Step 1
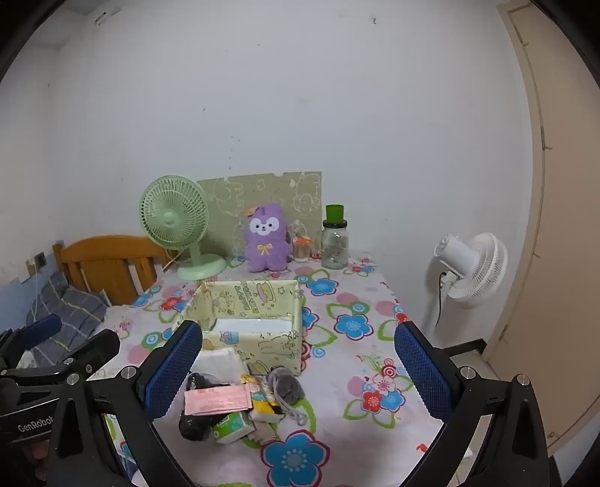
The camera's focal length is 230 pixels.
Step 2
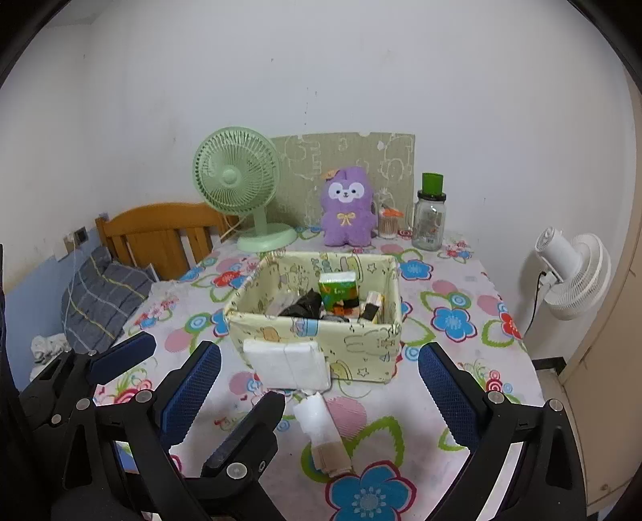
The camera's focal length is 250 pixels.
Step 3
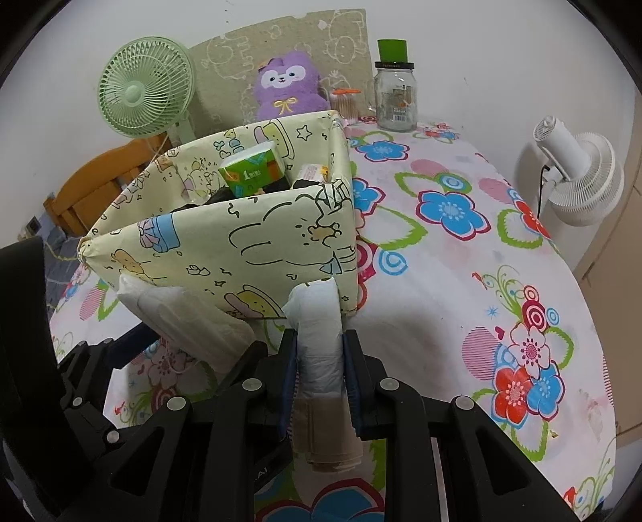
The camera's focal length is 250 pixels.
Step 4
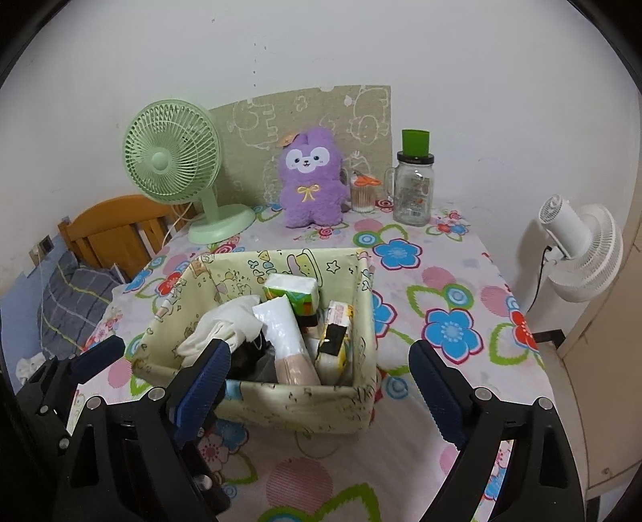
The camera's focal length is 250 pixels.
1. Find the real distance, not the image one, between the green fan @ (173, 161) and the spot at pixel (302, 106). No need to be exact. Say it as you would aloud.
thirty-one centimetres
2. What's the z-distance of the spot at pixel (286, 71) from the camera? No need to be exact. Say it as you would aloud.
forty-one centimetres
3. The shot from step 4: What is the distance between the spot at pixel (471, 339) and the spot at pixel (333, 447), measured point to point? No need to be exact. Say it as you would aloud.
twenty centimetres
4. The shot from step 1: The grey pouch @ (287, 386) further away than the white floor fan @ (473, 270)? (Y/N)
N
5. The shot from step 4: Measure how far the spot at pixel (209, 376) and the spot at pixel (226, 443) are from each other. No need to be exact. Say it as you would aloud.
seventeen centimetres
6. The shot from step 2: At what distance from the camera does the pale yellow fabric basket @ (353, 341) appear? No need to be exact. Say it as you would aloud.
twenty-four centimetres
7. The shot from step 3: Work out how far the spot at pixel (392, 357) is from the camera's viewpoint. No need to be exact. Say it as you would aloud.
fourteen centimetres
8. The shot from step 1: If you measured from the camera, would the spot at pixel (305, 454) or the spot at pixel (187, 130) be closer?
the spot at pixel (305, 454)
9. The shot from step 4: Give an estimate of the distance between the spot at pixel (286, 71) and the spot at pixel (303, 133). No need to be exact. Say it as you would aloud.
sixteen centimetres
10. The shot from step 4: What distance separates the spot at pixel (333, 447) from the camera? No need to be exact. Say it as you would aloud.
eighteen centimetres
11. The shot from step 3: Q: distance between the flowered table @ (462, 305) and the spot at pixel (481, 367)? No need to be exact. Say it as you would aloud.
five centimetres
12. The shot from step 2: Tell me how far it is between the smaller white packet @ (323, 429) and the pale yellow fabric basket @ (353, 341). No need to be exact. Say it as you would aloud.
ten centimetres
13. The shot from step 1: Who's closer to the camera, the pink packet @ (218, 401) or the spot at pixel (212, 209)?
the pink packet @ (218, 401)
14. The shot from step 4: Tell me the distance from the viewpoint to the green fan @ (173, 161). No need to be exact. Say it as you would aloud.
thirty-five centimetres
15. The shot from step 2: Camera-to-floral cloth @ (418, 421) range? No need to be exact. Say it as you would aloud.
twenty-three centimetres
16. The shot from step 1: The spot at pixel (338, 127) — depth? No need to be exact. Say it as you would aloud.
sixty-seven centimetres
